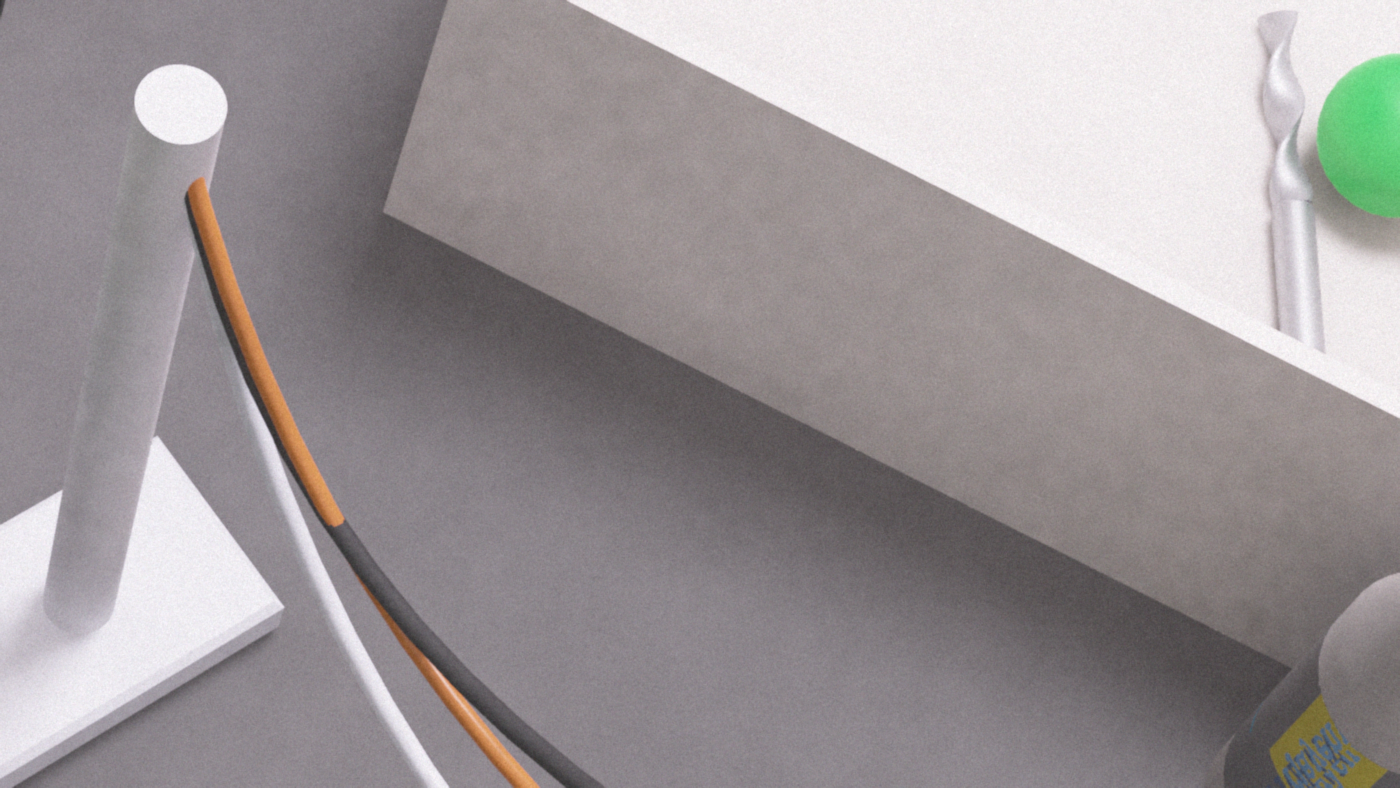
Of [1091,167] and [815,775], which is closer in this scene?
[815,775]

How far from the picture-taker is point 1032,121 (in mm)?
1036

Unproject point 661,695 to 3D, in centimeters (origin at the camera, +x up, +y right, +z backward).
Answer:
(-7.1, -0.9, -94.2)

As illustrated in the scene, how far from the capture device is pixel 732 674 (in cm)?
94.9

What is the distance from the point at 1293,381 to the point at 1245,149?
6.86 inches

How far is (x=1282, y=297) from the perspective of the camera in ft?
3.345

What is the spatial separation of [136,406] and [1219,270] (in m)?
0.338

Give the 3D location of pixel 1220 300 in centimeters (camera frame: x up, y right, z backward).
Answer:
(2.4, 13.4, -102.4)

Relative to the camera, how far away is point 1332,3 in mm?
1075

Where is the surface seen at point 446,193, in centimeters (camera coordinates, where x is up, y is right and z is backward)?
(4.9, -6.2, -96.6)

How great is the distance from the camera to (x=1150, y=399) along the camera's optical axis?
35.96 inches

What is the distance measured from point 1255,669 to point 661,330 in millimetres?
169

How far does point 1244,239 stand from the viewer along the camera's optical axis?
1034 millimetres

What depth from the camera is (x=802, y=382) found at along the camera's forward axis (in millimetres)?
969

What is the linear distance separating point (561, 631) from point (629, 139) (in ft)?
0.393

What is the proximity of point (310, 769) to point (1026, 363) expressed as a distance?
19.0cm

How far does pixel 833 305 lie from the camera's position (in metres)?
0.936

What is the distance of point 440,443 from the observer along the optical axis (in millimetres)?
959

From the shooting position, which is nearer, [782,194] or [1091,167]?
[782,194]

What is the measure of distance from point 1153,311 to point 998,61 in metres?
0.173
